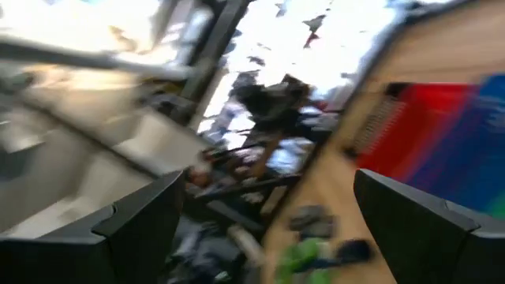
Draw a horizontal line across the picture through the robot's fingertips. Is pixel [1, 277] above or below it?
Pixel [1, 277] appears below the robot's fingertips in the picture.
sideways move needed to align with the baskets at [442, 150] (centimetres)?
Maybe 19.6 cm right.
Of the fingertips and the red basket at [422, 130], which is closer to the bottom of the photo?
The fingertips are nearer the bottom of the photo than the red basket at [422, 130].
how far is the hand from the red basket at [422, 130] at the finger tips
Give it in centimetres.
Around 35.7 cm, I'd say.
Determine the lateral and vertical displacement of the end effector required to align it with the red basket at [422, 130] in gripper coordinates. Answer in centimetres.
It's 23.9 cm right and 5.9 cm down.
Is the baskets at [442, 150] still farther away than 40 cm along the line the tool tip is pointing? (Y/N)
N
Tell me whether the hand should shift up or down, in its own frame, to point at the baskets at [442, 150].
It's down.
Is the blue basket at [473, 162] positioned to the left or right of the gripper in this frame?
It's right for the blue basket at [473, 162].
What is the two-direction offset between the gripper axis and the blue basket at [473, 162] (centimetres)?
Move 22.6 cm right and 5.9 cm down.
